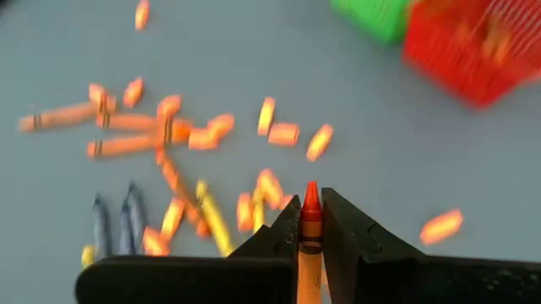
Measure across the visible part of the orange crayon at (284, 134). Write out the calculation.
Real span ≈ 2.6 cm
Edge pixels: (269, 134), (298, 134)
Span in the image = 298 - 269 = 29 px
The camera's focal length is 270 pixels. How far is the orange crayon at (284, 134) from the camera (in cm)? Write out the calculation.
Depth = focal length × real span / span in the image = 270 × 2.6 / 29 = 24.2 cm
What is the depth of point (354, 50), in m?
0.29
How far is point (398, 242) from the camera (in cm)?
6.5
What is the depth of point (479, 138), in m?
0.23
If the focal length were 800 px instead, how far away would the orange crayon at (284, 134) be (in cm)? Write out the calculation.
Depth = focal length × real span / span in the image = 800 × 2.6 / 29 = 71.7 cm
